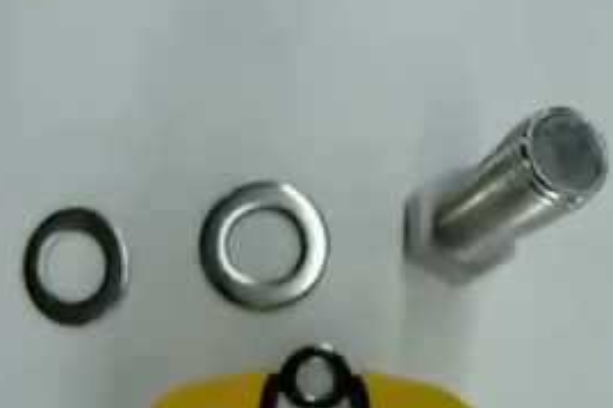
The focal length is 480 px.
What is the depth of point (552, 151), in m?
0.07
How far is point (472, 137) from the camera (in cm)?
14.6
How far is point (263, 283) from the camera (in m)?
0.13
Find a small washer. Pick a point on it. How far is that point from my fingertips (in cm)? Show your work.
Where the fingertips would meet: at (309, 386), depth ≈ 12.5 cm
Small washer: at (281, 199), depth ≈ 13.8 cm
Forward = object depth - fingertip depth = 13.8 - 12.5 = 1.3 cm
Right of the fingertips ≈ -0.8 cm
Down from the fingertips ≈ -5.2 cm
Straight-line distance = sqrt(forward^2 + right^2 + down^2) = sqrt(1.3^2 + (-0.8)^2 + (-5.2)^2) = 5.4 cm
